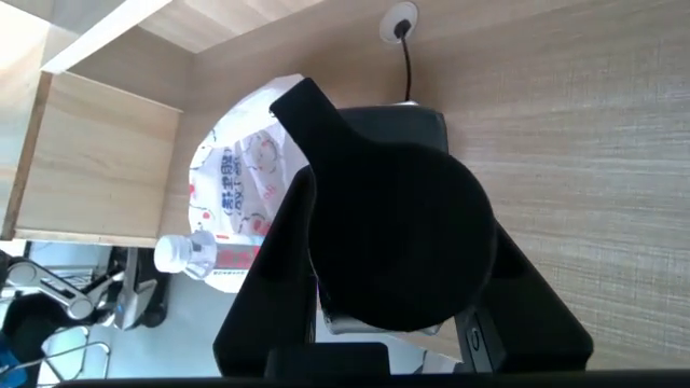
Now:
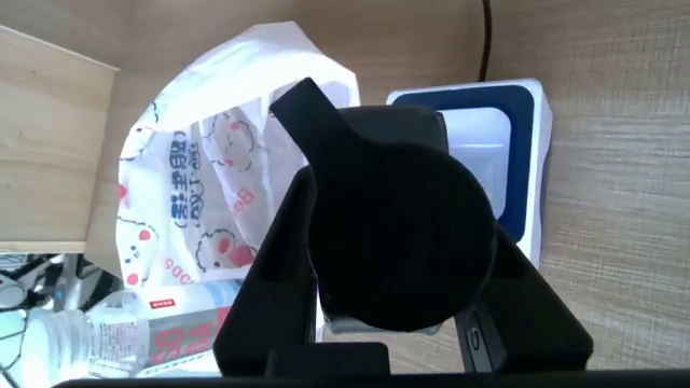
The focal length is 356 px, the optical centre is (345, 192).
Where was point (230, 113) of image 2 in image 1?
[260, 135]
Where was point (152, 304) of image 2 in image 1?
[216, 236]
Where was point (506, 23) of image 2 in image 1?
[422, 69]
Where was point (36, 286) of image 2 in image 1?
[100, 301]
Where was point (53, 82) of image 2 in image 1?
[140, 122]
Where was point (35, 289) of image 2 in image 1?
[98, 304]
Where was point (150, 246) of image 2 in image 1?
[209, 223]
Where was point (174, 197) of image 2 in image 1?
[223, 194]
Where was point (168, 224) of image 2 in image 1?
[220, 211]
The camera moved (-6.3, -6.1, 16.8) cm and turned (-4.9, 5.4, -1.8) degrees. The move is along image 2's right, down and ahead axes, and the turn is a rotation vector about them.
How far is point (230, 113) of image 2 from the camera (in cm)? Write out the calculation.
In image 1: (260, 135)
Lens distortion: small
With the camera's turn undone = (260, 135) rotated by (4.9, -5.4, 1.8) degrees = (224, 98)
Shift in y = 98 - 113 = -15 px
Pixels from centre = 98 - 192 = -94 px
Depth = (focal length × move down - pixels from centre × move ahead) / shift = (356 × (-6.1) - (-94) × 16.8) / (-15) = (-2171.6 - (-1579.2)) / (-15) = -592.4 / (-15) = 39.5 cm
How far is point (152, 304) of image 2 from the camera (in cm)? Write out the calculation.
In image 1: (216, 236)
Lens distortion: small
With the camera's turn undone = (216, 236) rotated by (4.9, -5.4, 1.8) degrees = (177, 202)
Shift in y = 202 - 304 = -102 px
Pixels from centre = 202 - 192 = 10 px
Depth = (focal length × move down - pixels from centre × move ahead) / shift = (356 × (-6.1) - 10 × 16.8) / (-102) = (-2171.6 - 168) / (-102) = -2339.6 / (-102) = 22.9 cm
